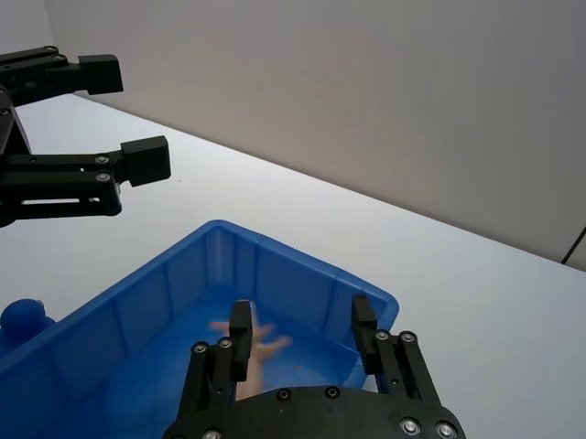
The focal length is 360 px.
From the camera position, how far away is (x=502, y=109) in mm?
412

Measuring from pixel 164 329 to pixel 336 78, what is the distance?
14.98 inches

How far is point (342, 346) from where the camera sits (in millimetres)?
312

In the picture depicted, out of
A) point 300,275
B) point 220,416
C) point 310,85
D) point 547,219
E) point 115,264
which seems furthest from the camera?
point 310,85

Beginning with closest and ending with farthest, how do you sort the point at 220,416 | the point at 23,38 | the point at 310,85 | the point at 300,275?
the point at 220,416, the point at 300,275, the point at 310,85, the point at 23,38

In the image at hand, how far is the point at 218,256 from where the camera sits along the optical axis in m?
0.34

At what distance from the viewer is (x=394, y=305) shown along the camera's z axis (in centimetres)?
26.8

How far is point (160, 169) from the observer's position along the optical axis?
15.8 centimetres

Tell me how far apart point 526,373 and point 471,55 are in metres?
0.33

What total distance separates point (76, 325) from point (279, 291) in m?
0.16

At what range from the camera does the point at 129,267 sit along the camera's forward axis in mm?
373

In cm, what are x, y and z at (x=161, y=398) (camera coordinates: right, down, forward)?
(-9.4, 12.9, 25.8)

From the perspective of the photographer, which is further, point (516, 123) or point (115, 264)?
point (516, 123)

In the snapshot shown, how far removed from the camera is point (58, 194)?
0.13m

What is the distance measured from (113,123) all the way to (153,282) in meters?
0.49

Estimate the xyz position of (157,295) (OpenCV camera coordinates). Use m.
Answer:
(-0.105, 0.060, 0.283)

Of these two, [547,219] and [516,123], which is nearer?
[516,123]

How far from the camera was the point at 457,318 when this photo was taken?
1.186ft

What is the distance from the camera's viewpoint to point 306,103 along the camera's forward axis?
1.734ft

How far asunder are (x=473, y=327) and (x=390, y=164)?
0.24 metres

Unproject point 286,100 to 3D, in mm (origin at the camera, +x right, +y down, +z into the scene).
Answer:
(-8, -180, 541)

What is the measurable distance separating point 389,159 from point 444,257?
155 mm

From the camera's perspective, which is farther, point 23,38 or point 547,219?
point 23,38
